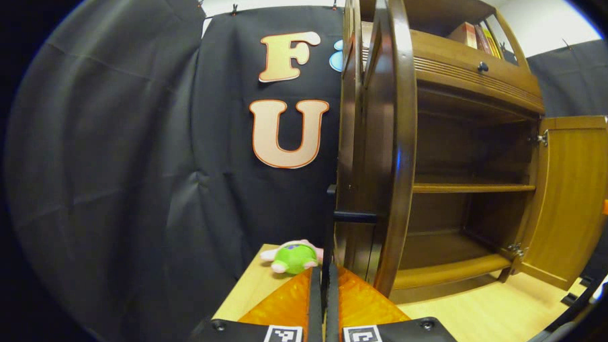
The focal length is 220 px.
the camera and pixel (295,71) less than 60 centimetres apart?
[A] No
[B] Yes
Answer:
A
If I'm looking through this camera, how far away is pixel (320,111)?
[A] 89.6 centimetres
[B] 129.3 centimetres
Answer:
A
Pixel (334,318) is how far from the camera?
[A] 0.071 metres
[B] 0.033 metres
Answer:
A
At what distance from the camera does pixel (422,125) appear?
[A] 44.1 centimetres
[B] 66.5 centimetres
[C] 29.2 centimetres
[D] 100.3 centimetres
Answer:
B
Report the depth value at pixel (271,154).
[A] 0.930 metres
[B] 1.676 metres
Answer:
A
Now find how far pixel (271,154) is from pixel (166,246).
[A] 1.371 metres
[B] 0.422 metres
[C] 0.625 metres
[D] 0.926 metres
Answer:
C
